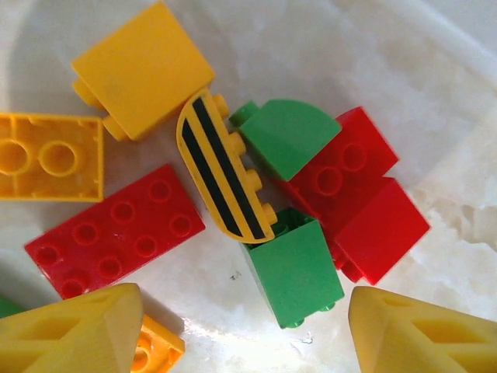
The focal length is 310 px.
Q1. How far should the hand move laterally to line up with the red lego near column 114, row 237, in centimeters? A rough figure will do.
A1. Something like 5 cm left.

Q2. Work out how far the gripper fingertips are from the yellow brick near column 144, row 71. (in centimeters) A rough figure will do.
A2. The fingertips are 8 cm from the yellow brick near column 144, row 71.

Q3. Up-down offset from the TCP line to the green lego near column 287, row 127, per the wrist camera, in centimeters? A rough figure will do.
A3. That's 4 cm up, gripper frame.

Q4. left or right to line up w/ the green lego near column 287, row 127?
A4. The answer is right.

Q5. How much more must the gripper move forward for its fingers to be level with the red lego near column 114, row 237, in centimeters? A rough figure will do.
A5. Around 3 cm forward.

